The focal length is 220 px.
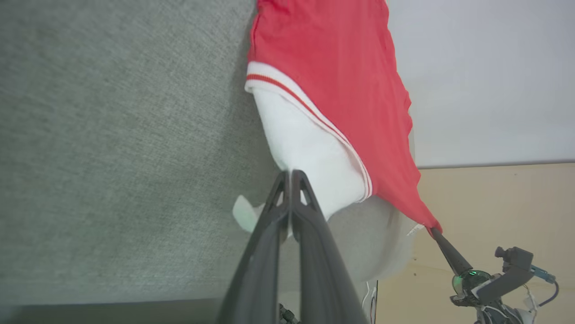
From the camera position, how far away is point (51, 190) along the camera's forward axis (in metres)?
0.084

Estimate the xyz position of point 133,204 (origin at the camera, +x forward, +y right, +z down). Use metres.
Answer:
(0.106, -0.076, 0.016)

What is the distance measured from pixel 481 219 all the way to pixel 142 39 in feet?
5.201

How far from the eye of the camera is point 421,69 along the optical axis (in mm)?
709

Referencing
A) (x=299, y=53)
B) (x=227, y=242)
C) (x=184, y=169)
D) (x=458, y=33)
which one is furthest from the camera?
(x=458, y=33)

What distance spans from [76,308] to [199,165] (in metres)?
0.086

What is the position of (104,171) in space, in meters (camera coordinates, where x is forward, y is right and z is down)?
(0.097, -0.083, 0.000)

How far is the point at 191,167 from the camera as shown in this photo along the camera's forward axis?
127 millimetres

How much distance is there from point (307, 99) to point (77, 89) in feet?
0.424

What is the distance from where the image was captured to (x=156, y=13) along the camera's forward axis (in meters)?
0.108

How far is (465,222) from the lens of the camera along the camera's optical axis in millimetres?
1198

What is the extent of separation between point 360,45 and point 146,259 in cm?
26.9

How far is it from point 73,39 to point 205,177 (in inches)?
3.39

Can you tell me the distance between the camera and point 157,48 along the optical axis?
0.109 metres

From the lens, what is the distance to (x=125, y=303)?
106mm

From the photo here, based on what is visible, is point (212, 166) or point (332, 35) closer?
point (212, 166)

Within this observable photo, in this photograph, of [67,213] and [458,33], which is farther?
[458,33]

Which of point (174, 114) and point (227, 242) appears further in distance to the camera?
point (227, 242)

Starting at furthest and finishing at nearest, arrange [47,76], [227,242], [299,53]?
[299,53], [227,242], [47,76]

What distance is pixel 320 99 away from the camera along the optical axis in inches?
7.25

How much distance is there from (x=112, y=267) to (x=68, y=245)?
0.021 metres

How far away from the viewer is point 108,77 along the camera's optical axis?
3.75 inches

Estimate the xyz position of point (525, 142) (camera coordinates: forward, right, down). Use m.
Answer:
(0.973, 1.132, -0.137)
